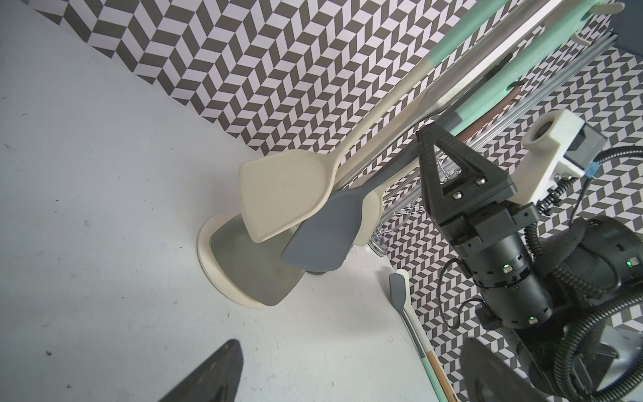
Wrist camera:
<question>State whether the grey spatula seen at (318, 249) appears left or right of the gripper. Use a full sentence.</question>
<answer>Horizontally, the grey spatula seen at (318, 249) is offset from the gripper to the left.</answer>
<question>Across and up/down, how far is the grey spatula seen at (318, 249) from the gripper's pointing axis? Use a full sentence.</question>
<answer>To center the grey spatula seen at (318, 249) on the tool axis, the gripper moves 2.6 cm left and 6.0 cm down.</answer>
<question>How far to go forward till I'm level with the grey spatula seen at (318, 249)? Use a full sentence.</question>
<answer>The grey spatula seen at (318, 249) lies ahead of the gripper tips, along the gripper axis, by 15.1 cm.</answer>
